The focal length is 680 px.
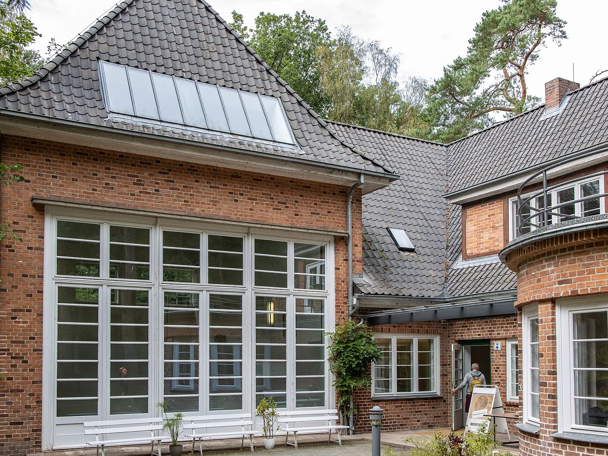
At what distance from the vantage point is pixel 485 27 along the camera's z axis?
1294 inches

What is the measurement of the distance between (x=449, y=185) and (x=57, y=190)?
1129cm

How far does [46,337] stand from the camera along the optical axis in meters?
11.7

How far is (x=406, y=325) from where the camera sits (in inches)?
624

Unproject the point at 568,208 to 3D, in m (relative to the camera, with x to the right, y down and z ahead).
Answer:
(5.67, -0.42, 14.28)

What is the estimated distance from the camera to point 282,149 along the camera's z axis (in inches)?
564

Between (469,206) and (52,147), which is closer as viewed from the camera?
(52,147)

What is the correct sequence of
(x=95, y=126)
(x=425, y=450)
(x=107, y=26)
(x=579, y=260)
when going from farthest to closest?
1. (x=107, y=26)
2. (x=95, y=126)
3. (x=425, y=450)
4. (x=579, y=260)

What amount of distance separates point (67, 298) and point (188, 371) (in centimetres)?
261

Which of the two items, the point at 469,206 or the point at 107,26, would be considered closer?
the point at 107,26

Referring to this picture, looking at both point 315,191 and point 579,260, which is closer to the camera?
point 579,260

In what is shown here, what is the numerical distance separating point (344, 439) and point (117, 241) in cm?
584

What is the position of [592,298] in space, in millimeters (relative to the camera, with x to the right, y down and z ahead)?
(3546, 863, 8187)

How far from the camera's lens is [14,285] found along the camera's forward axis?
11.5m

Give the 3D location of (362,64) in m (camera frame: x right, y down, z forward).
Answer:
(3.17, -8.84, 36.43)

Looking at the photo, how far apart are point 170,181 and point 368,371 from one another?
5.79m

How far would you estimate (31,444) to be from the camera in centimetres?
1127

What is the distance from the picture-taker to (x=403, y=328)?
1583 cm

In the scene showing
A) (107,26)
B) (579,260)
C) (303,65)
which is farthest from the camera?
(303,65)

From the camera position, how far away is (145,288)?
41.9 feet

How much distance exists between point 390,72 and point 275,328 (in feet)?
89.8

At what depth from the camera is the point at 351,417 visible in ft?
47.1

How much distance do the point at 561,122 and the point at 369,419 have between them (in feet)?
27.7
